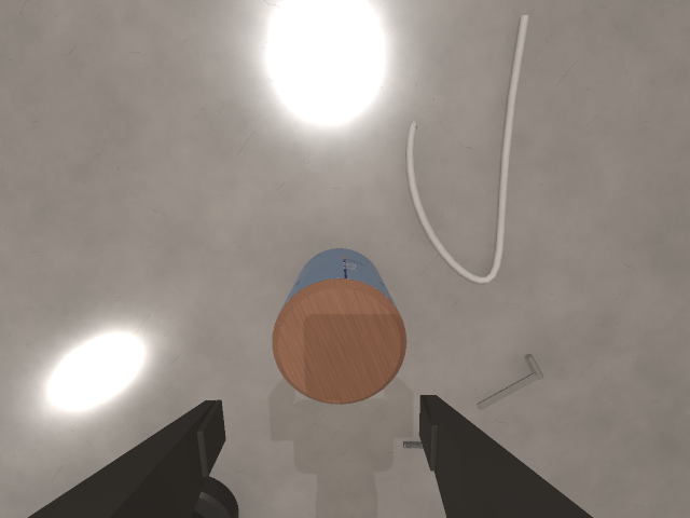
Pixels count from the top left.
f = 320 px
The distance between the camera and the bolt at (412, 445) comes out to 302 millimetres.
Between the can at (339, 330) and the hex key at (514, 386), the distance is 219 millimetres.
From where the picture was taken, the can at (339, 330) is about 169 millimetres away.
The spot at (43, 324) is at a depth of 280 millimetres.
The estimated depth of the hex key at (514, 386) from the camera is 294 millimetres.
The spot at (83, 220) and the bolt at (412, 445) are 352 millimetres apart.
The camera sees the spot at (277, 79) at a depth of 246 millimetres.
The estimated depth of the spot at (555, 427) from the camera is 309 millimetres.
